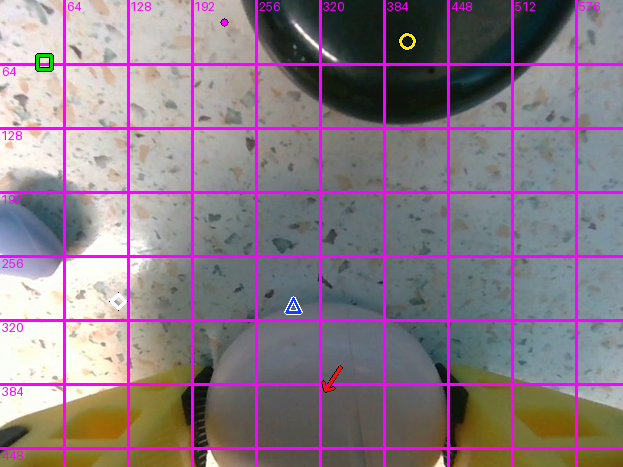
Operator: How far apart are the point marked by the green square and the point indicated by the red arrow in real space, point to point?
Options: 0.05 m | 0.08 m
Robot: 0.08 m
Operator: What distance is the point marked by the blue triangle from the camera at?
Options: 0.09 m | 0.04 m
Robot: 0.09 m
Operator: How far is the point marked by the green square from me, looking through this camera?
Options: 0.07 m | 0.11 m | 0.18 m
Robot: 0.07 m
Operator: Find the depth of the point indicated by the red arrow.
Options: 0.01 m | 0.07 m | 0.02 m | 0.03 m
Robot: 0.07 m
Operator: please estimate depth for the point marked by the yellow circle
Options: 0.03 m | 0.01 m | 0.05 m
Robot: 0.05 m
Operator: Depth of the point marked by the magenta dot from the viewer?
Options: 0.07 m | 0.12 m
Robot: 0.07 m
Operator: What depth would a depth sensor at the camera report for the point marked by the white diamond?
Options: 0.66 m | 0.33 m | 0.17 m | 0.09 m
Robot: 0.09 m
